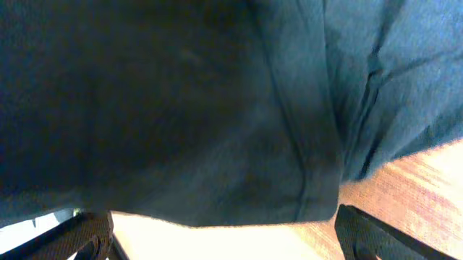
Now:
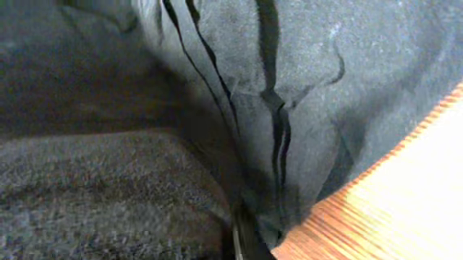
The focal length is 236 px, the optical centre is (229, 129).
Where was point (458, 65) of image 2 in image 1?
out of view
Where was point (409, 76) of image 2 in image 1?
out of view
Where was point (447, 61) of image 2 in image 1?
out of view
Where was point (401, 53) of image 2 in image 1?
out of view
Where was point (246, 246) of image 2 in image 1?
on the gripper
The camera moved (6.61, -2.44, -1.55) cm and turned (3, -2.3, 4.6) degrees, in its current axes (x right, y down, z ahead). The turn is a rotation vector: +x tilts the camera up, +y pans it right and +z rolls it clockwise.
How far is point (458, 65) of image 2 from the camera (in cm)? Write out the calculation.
In image 1: out of view, so can't triangulate
Depth by eye ≈ 8.1 cm
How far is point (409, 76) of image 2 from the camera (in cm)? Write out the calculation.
In image 1: out of view, so can't triangulate
Depth by eye ≈ 9.1 cm
